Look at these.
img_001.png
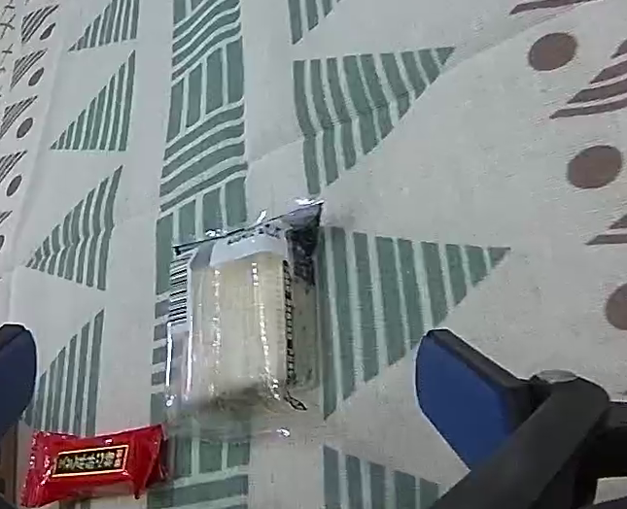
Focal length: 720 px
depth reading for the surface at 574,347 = 19 centimetres
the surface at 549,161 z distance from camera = 22 centimetres
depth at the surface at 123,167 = 36 centimetres
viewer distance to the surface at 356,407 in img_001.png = 23 centimetres
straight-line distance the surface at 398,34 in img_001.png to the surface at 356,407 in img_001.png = 14 centimetres
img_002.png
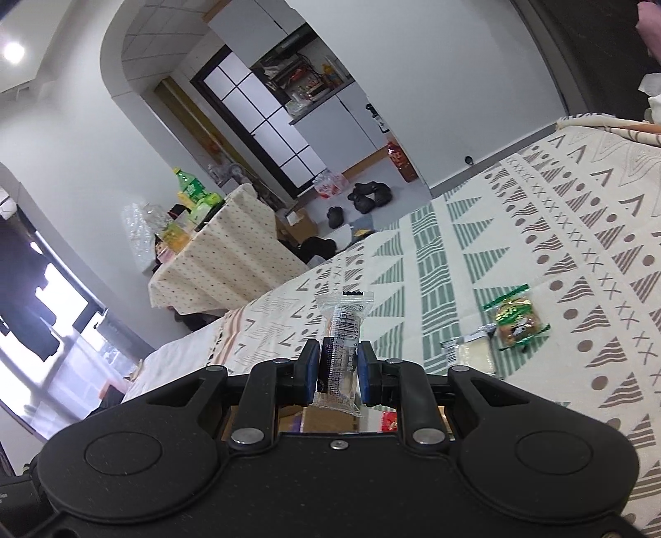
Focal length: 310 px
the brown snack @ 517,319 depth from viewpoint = 29 centimetres
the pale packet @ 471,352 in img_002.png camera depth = 30 centimetres
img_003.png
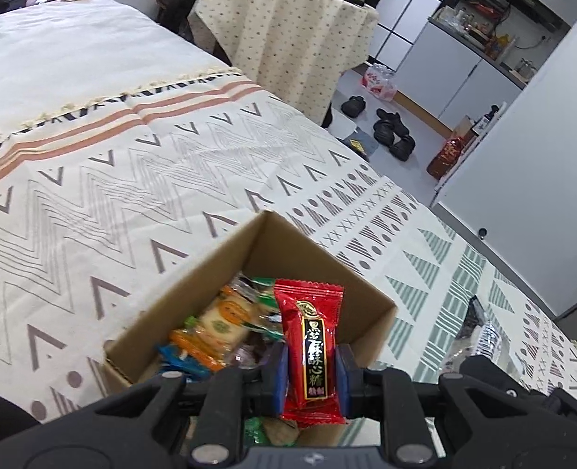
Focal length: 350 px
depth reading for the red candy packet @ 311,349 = 13 centimetres
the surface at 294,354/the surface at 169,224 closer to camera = The surface at 294,354
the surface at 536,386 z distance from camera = 43 centimetres
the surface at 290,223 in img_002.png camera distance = 230 centimetres
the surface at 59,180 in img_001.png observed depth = 39 centimetres
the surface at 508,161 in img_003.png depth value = 132 centimetres
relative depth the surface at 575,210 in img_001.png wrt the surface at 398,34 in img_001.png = -7 centimetres
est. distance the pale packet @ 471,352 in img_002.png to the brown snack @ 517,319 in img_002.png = 6 centimetres
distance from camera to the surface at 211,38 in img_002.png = 237 centimetres
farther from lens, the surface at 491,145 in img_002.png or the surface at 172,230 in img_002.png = The surface at 491,145 in img_002.png
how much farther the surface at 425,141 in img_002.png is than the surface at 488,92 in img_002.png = 26 centimetres
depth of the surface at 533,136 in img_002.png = 124 centimetres
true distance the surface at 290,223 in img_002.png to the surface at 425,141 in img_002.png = 121 centimetres
